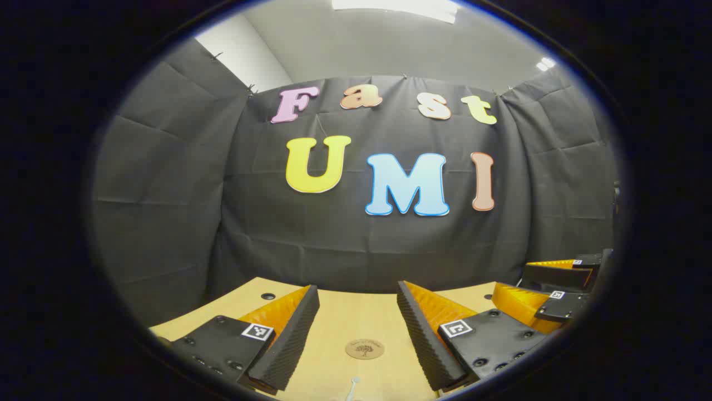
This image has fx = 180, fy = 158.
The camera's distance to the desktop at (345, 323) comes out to 45.0 centimetres.
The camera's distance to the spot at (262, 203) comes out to 78.5 centimetres.
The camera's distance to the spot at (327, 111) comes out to 79.9 centimetres.
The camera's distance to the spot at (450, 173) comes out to 72.7 centimetres.
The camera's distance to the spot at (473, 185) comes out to 71.3 centimetres.
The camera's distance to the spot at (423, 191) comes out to 72.7 centimetres.
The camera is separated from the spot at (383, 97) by 77.7 centimetres.
